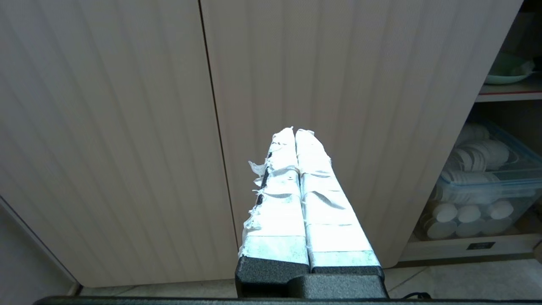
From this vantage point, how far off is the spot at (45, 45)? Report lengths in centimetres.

approximately 34.6 cm

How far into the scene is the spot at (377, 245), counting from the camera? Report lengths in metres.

approximately 0.684 m

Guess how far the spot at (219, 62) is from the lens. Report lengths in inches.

approximately 14.6 in

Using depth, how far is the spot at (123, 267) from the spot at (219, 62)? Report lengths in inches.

approximately 23.1 in

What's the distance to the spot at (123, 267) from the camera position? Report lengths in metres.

approximately 0.678 m

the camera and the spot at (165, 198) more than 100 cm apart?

no

